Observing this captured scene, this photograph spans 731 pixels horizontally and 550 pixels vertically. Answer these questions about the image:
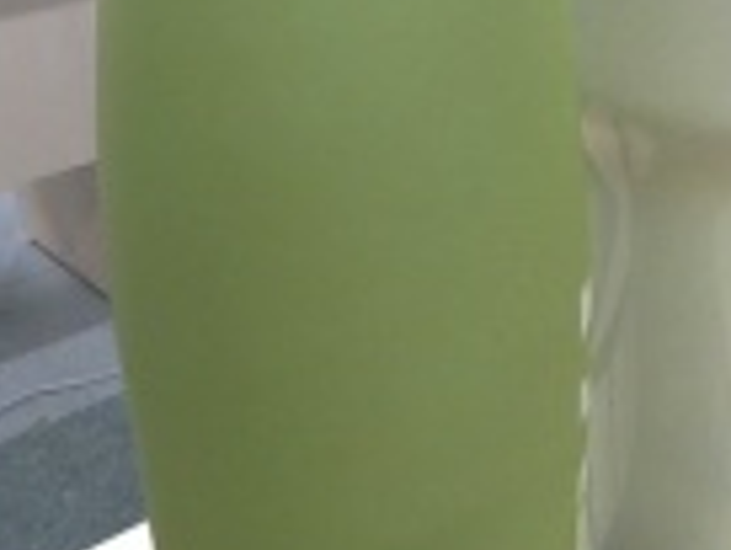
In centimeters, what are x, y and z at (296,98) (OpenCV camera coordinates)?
(-0.8, -1.9, 12.5)

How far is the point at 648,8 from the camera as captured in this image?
18.6 centimetres

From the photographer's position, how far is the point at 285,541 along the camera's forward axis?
14.9 centimetres

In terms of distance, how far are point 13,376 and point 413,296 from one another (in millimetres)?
1722

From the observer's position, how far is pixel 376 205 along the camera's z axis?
0.130m

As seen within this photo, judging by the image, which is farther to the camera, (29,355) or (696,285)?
(29,355)

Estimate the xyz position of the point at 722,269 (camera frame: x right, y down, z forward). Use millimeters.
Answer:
(63, -1, 210)

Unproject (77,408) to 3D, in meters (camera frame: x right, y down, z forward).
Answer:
(-0.418, 0.192, 1.663)

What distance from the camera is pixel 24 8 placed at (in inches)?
57.80

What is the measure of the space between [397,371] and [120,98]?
0.152 feet

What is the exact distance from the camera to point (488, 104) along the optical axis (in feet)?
0.434

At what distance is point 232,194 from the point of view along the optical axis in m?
0.130

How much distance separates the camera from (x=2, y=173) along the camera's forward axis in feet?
5.070

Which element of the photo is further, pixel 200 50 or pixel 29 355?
pixel 29 355

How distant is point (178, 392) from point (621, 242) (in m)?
0.103

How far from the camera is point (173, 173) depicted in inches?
5.23

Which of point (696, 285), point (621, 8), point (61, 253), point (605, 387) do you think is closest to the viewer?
point (621, 8)

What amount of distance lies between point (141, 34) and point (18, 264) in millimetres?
2072

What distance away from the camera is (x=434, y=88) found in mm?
128

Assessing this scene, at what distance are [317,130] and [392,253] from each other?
0.017 meters

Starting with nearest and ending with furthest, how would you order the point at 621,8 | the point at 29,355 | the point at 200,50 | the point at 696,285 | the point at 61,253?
the point at 200,50 < the point at 621,8 < the point at 696,285 < the point at 29,355 < the point at 61,253

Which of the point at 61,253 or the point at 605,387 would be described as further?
the point at 61,253

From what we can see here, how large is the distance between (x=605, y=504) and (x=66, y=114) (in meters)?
1.424
